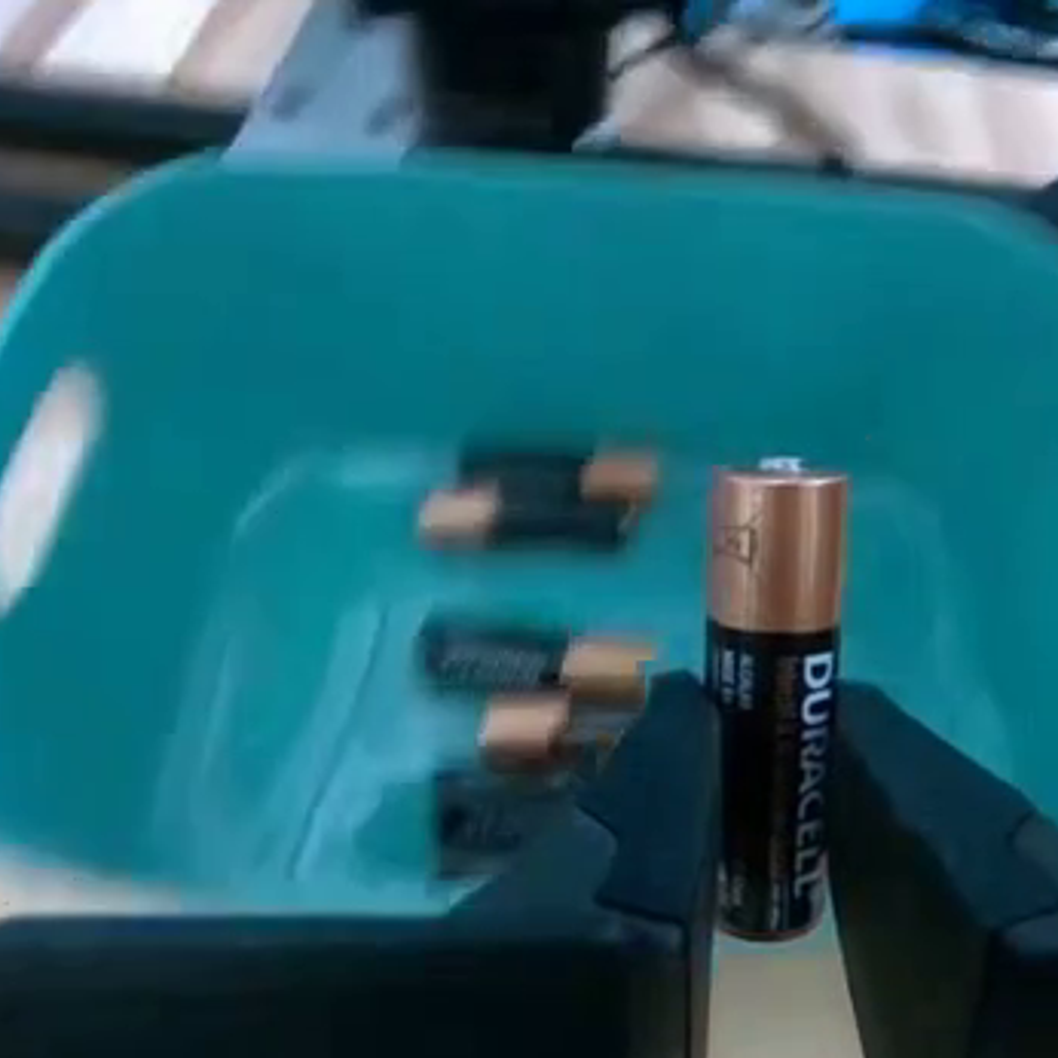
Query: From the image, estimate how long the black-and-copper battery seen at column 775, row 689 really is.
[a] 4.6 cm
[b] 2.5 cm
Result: a
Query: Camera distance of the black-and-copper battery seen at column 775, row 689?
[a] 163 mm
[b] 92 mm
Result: b
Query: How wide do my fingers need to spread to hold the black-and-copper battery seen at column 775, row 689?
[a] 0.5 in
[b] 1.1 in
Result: a
